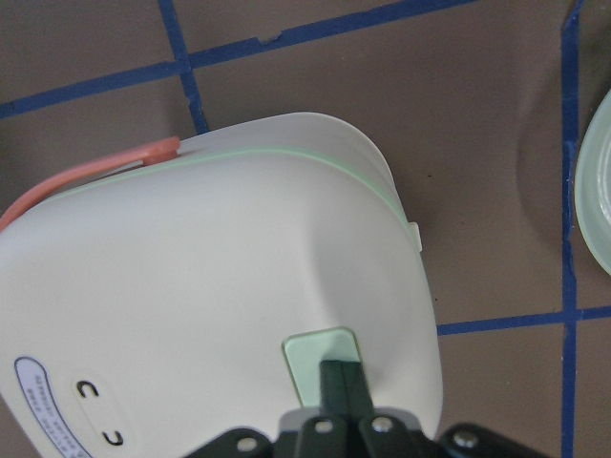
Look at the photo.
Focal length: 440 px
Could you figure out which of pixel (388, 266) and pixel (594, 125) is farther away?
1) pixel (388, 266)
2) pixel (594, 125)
2
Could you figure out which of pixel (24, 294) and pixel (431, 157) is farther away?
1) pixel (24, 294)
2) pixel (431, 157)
2
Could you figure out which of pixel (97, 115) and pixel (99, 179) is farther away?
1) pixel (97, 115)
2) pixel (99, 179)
1
